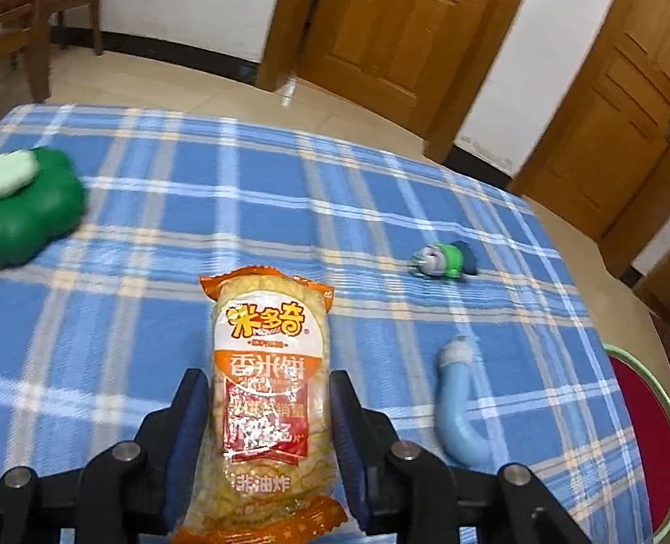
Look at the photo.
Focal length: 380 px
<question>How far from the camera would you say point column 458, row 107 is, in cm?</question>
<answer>It's about 154.3 cm away.</answer>
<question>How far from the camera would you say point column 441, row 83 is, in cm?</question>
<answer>It's about 166.2 cm away.</answer>
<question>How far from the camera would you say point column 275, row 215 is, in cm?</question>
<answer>It's about 24.2 cm away.</answer>
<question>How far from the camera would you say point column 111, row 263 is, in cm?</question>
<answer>It's about 17.6 cm away.</answer>
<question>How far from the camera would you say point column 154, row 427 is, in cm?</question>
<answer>It's about 7.8 cm away.</answer>
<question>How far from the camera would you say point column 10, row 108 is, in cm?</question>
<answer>It's about 105.9 cm away.</answer>
